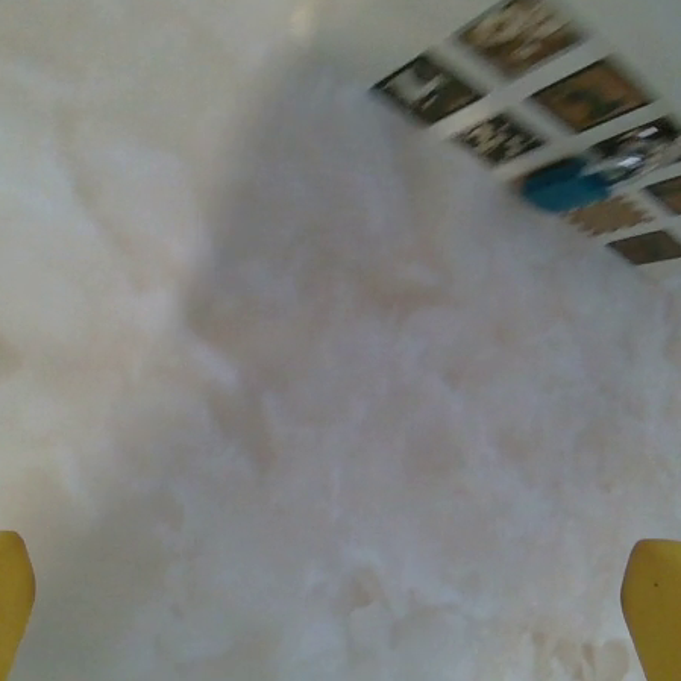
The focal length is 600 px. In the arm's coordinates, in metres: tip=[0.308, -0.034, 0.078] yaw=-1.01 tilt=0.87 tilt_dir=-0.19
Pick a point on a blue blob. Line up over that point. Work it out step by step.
Blue blob: pixel (560, 185)
Where the gripper would land: (152, 517)
Offset right in the image ~ 0.144 m
Offset up in the image ~ 0.115 m
Image right, in the arm's axes = (cos(yaw), sin(yaw)) = (cos(-1.01), sin(-1.01)) = (0.532, -0.847)
Image up, in the arm's axes = (-sin(yaw), cos(yaw)) = (0.847, 0.532)
Move = offset right * image right + offset up * image up = 0.144 * (0.532, -0.847) + 0.115 * (0.847, 0.532) = (0.174, -0.061) m
Goal = tip + move = (0.308, -0.034) + (0.174, -0.061) = (0.482, -0.095) m
Distance to move = sqrt(0.174**2 + (-0.061)**2) = 0.184 m
Lined up before moving (within 0.02 m)? 0.184 >= 0.02, so no
